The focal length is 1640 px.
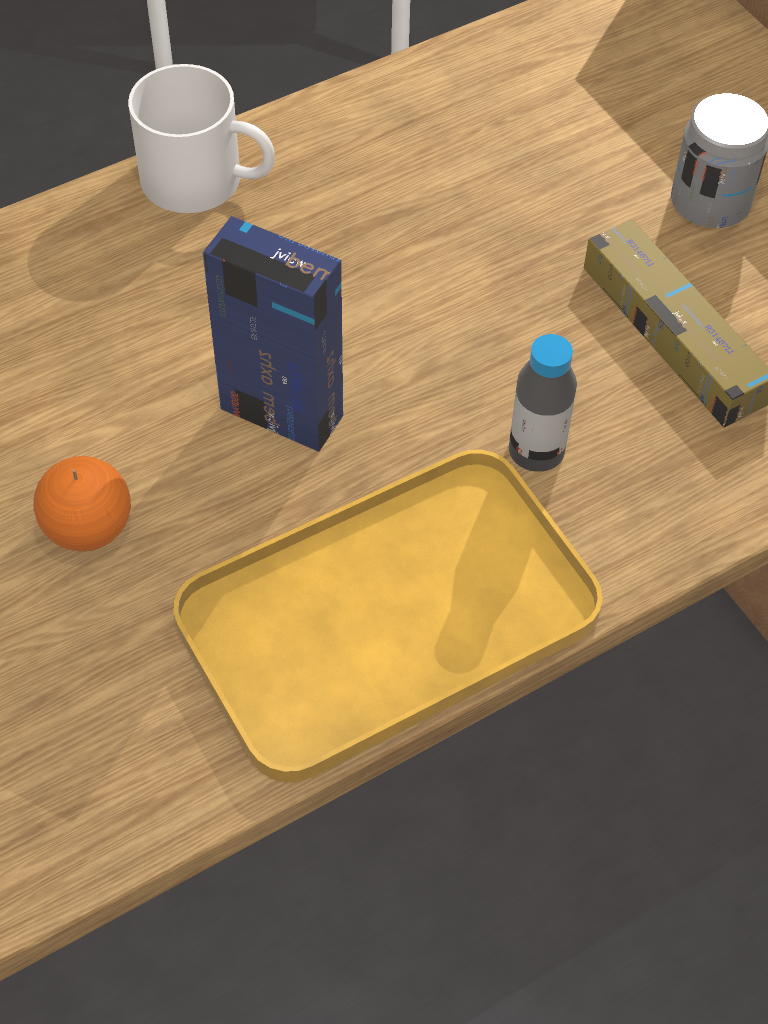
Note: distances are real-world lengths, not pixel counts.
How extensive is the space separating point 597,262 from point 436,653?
0.38m

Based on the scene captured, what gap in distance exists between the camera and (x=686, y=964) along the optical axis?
6.080 feet

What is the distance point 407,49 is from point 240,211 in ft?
0.84

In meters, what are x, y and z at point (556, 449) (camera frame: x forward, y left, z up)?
(1.249, -0.131, 0.048)

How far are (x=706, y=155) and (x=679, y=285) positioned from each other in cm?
11.5

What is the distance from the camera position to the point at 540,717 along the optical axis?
2022 millimetres

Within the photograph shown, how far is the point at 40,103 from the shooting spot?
2613mm

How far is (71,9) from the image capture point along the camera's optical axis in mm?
2738

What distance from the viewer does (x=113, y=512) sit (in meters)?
1.19

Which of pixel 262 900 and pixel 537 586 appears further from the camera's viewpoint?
pixel 262 900

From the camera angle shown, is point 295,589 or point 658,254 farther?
point 658,254

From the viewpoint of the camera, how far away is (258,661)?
117.0 cm

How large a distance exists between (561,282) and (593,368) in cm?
9.4

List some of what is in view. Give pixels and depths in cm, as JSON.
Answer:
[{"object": "box", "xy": [678, 322], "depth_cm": 130.5}, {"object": "tray", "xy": [384, 613], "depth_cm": 119.3}]

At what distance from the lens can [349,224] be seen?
141.0 cm

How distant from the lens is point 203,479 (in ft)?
4.13

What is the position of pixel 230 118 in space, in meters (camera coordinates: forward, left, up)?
(1.363, 0.127, 0.327)

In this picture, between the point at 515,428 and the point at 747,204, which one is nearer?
the point at 515,428
